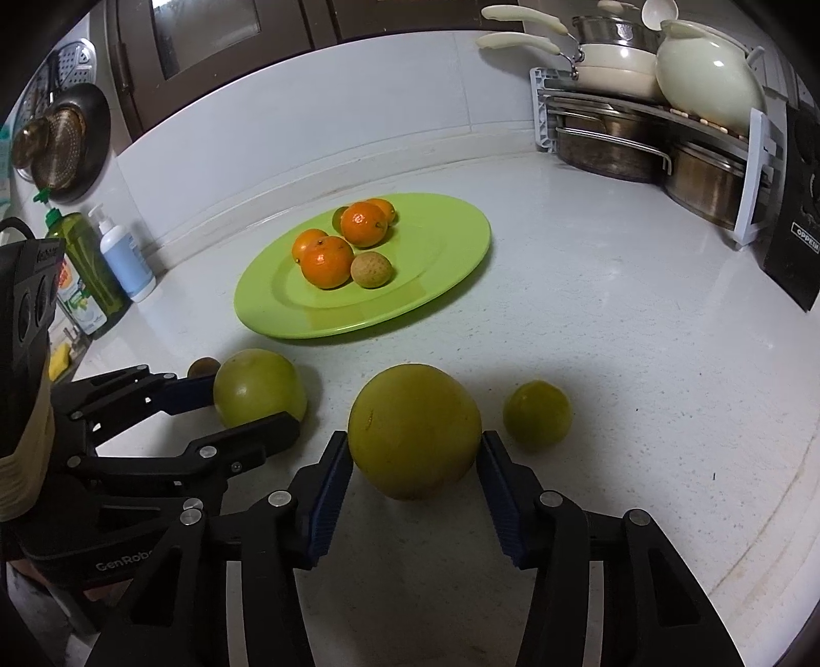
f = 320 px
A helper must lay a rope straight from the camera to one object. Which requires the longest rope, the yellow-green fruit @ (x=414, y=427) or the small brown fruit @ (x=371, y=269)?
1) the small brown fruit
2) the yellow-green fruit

1

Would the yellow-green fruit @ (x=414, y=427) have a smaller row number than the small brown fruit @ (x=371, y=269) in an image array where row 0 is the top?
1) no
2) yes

1

